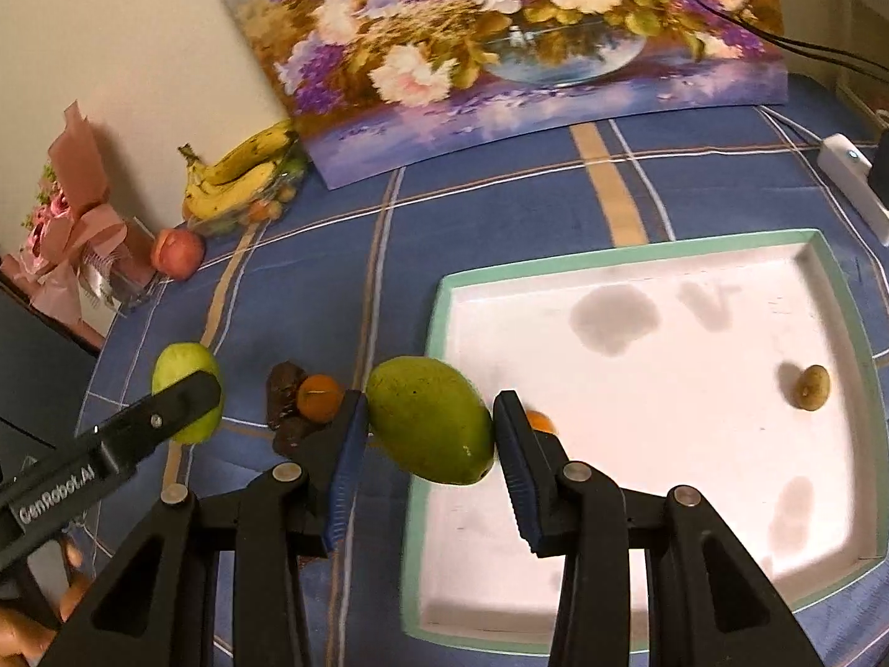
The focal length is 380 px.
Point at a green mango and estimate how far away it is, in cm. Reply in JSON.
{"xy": [430, 420], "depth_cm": 11.1}
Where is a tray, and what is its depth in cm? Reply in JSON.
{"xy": [661, 357], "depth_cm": 20.0}
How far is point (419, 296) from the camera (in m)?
0.299
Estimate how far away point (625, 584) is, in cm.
4.3
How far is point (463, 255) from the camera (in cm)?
30.1
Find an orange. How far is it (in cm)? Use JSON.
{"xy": [320, 396], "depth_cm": 25.5}
